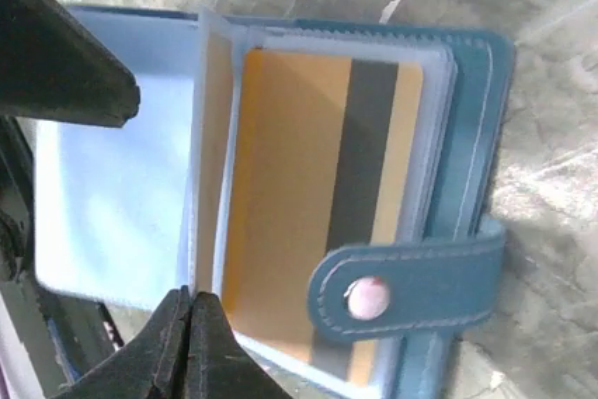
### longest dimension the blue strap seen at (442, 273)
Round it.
About 2 in.

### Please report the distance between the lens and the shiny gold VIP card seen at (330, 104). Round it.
Maybe 6 in.

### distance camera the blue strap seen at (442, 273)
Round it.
Depth: 6 in.

